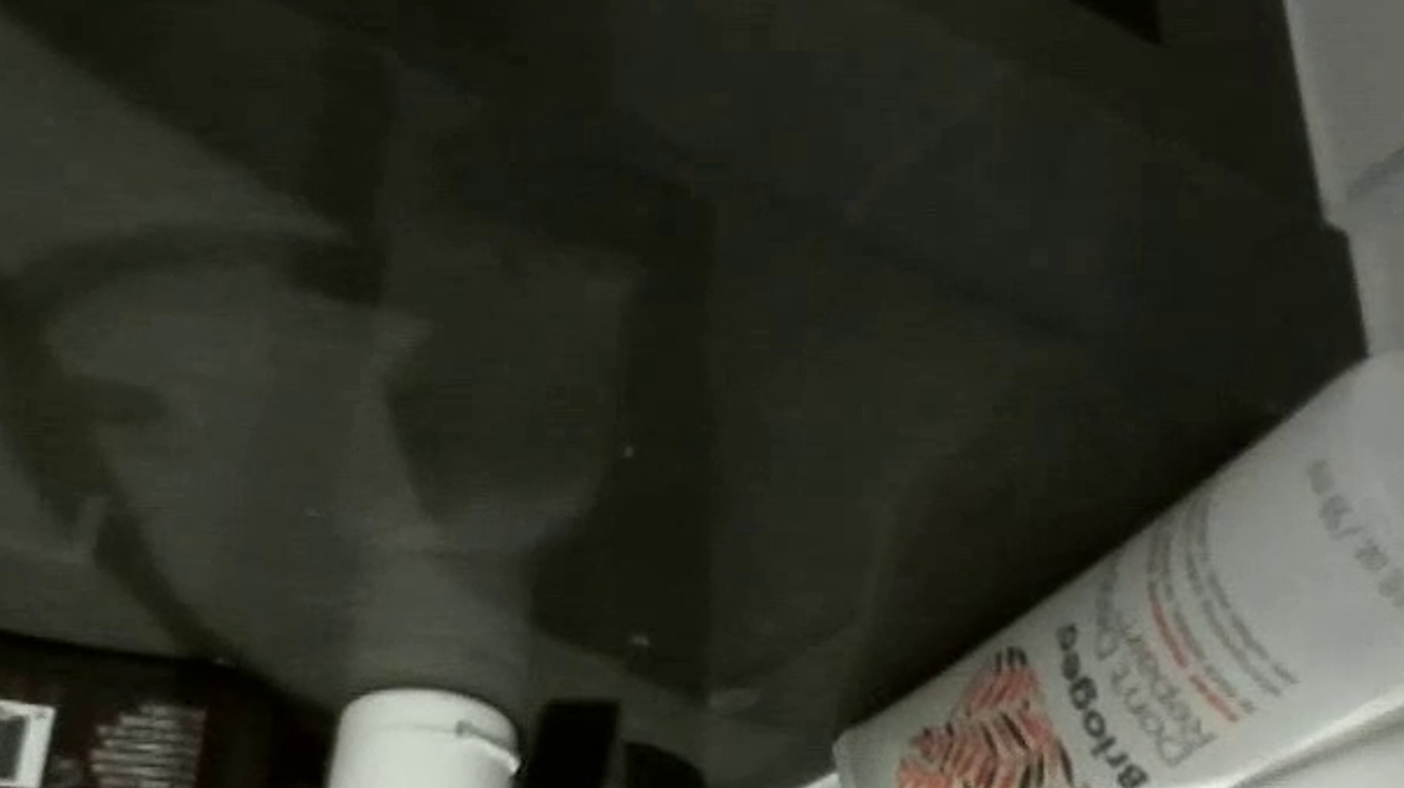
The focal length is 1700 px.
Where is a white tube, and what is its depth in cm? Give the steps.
Pixel: (1200, 670)
Edge pixels: (1120, 547), (1279, 768)
Size in pixels = √((1279 − 1120)² + (768 − 547)²) = 272 px
Physical size ≈ 3.1 cm
Distance = focal length × physical size / size in pixels = 1700 × 3.1 / 272 = 19.4 cm
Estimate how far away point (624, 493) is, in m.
0.210
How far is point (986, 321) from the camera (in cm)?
17.9
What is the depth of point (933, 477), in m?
0.206
